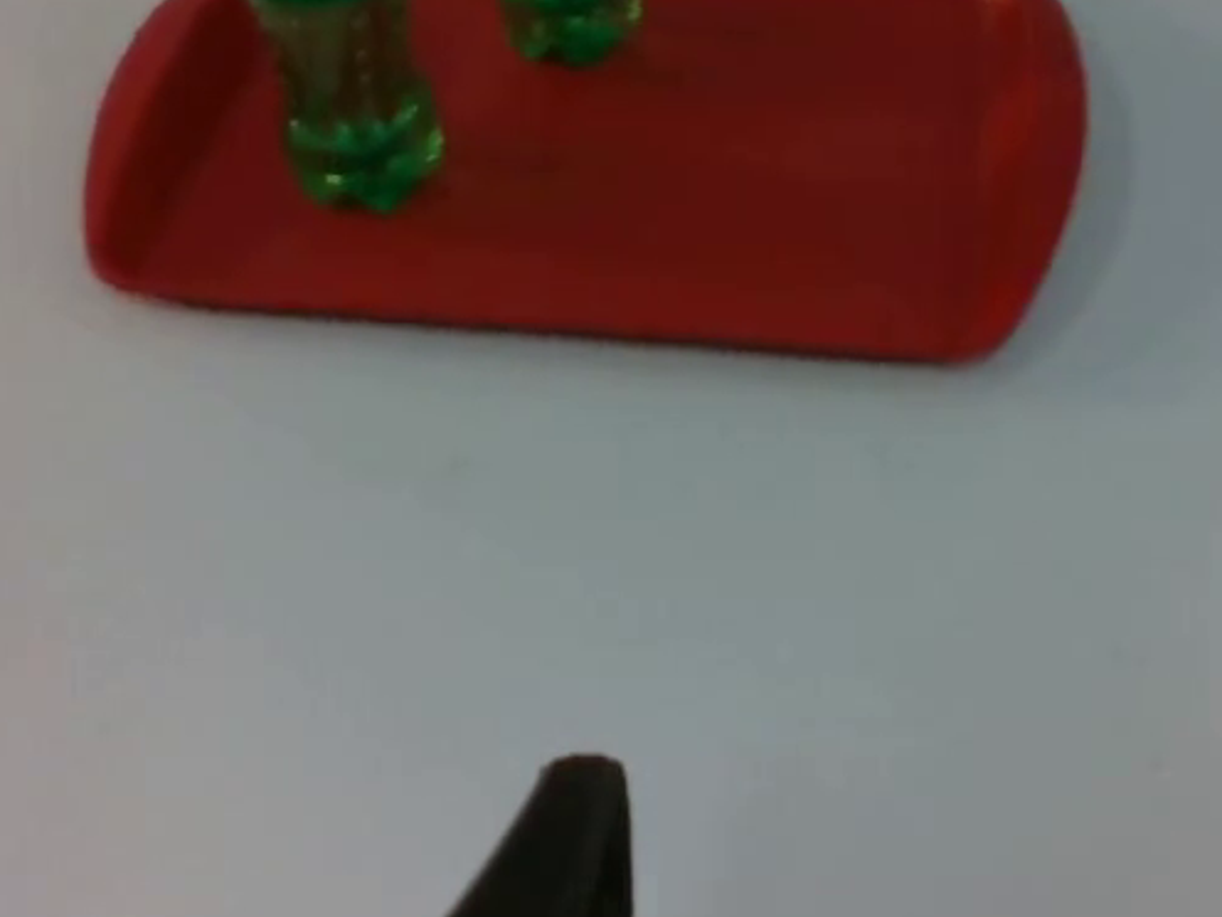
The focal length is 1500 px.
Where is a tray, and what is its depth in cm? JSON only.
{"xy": [826, 156], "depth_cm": 60.5}
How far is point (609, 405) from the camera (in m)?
0.524
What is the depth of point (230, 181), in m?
0.603
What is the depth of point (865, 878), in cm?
40.9
